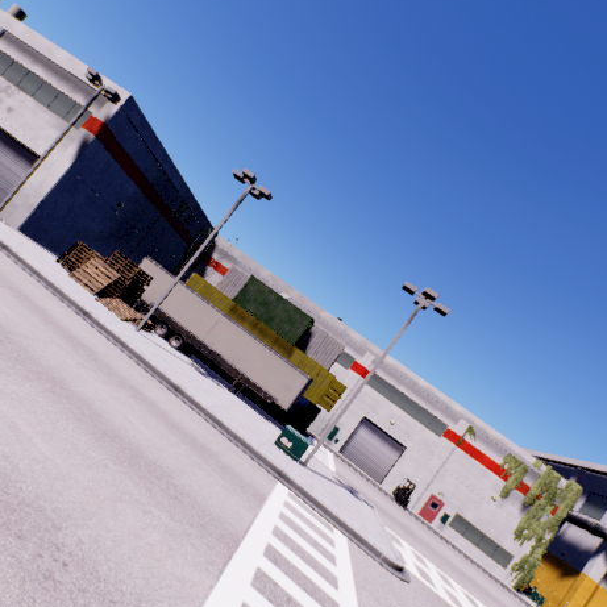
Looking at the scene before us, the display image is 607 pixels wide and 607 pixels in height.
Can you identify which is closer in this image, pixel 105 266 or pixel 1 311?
pixel 1 311

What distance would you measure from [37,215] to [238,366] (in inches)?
625

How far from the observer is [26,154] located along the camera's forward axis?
26.4m

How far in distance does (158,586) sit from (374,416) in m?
39.3

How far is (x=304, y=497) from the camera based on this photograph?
1456 centimetres

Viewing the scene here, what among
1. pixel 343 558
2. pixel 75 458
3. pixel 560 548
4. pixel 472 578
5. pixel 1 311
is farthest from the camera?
pixel 560 548

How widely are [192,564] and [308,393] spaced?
27.1 m

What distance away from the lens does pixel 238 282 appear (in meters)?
37.6

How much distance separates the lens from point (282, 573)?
778 cm

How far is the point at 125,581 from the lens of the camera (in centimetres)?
460

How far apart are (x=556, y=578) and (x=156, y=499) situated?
50267mm

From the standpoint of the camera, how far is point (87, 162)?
26365mm

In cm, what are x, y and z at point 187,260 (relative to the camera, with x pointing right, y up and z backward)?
(-1274, 458, -4533)

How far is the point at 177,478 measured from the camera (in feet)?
27.4

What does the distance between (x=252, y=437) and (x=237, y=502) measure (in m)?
7.09

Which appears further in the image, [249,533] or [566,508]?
[566,508]

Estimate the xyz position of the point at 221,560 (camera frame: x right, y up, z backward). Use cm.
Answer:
(-136, -425, -662)

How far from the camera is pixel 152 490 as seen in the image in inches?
280

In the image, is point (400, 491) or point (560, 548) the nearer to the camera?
point (400, 491)

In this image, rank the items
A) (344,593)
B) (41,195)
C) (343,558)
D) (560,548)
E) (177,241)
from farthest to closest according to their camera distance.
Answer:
(560,548)
(177,241)
(41,195)
(343,558)
(344,593)

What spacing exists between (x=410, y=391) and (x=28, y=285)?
1423 inches

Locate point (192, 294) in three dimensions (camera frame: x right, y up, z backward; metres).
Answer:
(-8.14, 0.58, -30.21)

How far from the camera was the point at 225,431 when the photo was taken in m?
15.2
